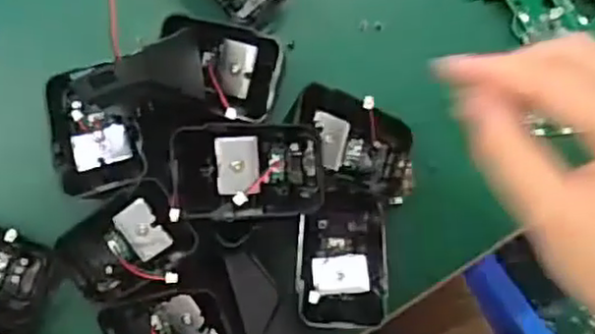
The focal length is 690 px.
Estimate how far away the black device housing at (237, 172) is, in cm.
32.9
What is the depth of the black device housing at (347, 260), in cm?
35.3
